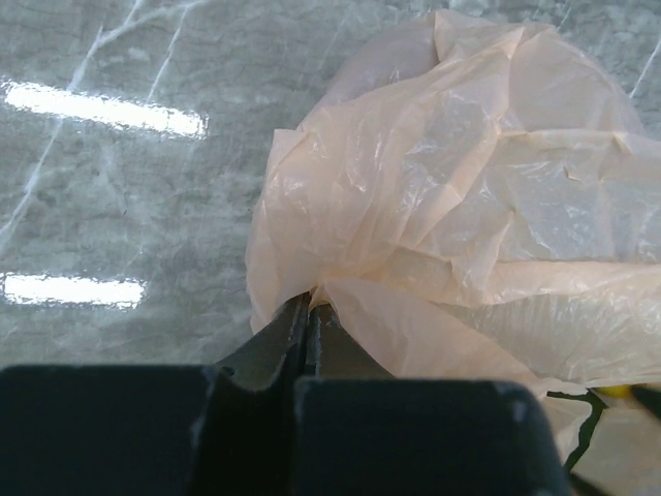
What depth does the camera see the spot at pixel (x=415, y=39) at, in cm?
Its depth is about 21.1 centimeters.
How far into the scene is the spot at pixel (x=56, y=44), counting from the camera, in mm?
That's 178 millimeters.
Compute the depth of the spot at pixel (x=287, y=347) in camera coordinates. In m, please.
0.091 meters or so.
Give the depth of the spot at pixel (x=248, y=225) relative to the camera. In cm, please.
Somewhere near 21.2 centimeters.
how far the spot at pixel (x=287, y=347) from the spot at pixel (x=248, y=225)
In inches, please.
Around 5.1 inches.
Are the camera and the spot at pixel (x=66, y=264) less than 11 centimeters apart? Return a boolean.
False
